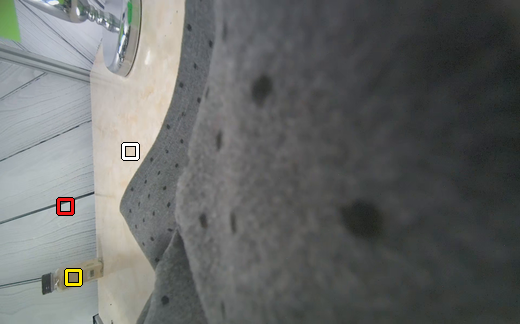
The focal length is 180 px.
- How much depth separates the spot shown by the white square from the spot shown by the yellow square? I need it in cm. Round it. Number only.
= 11
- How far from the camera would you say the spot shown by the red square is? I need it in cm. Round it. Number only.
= 52
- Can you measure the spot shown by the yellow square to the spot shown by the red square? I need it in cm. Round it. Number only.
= 20
